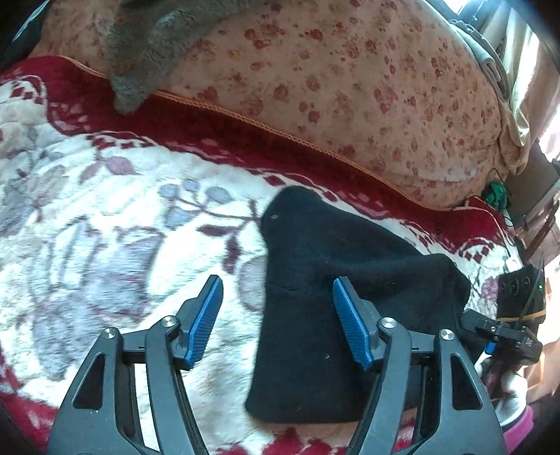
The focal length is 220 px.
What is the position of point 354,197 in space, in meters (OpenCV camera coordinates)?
(0.128, -0.052, 0.339)

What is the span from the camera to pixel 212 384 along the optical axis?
106 millimetres

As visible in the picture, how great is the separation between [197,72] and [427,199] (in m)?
0.568

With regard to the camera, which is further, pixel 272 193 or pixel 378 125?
pixel 378 125

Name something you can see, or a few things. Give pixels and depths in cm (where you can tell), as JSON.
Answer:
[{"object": "black pants", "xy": [333, 280]}, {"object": "floral quilt", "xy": [350, 88], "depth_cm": 31.2}]

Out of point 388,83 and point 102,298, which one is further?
point 388,83

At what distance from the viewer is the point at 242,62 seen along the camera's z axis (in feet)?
0.880

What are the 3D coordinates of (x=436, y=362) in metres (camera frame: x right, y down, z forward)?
(0.061, 0.051, 0.053)

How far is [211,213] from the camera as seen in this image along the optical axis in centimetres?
19.4

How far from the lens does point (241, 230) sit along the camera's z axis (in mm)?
195

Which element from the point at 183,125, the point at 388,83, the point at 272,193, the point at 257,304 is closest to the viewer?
the point at 257,304

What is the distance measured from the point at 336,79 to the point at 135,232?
37.9 cm

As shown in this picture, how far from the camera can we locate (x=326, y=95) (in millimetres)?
313

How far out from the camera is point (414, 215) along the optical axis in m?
0.417

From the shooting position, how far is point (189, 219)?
0.588 feet

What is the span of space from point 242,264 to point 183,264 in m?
0.047

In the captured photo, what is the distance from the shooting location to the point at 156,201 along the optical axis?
176 millimetres

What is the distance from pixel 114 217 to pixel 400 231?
37.9cm
